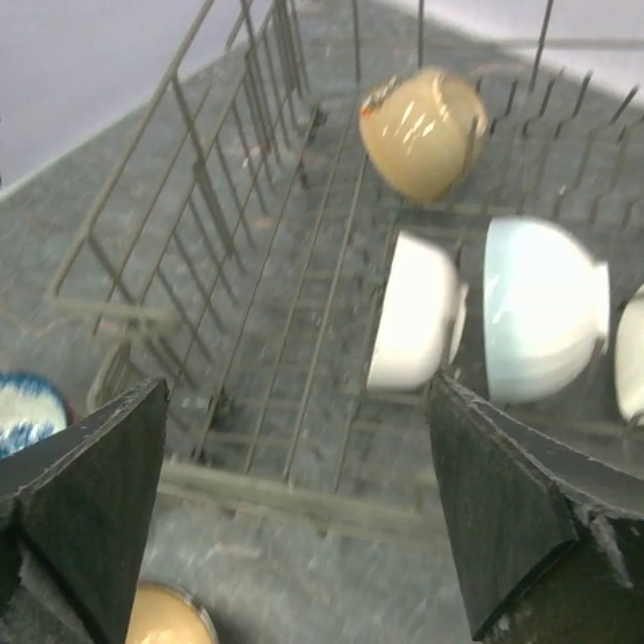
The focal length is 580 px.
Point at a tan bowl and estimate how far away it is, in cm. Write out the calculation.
Location: (421, 110)
Endpoints: (373, 164), (479, 100)
Size in the image = √((479 − 373)² + (164 − 100)²) = 124 px
Actual size ≈ 10.2 cm
Distance from the camera = focal length × actual size / size in the image = 580 × 10.2 / 124 = 47.7 cm
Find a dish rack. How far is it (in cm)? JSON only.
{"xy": [220, 278], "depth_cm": 55.2}
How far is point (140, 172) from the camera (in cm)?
65.3
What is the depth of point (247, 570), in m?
0.403
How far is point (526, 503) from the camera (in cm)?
8.0
